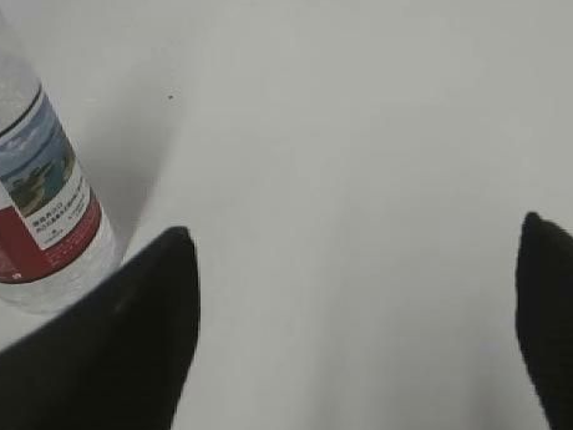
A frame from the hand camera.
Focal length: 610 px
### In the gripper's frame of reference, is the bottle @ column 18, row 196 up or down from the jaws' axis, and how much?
down: 6.0 centimetres

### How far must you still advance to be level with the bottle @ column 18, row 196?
13.4 centimetres

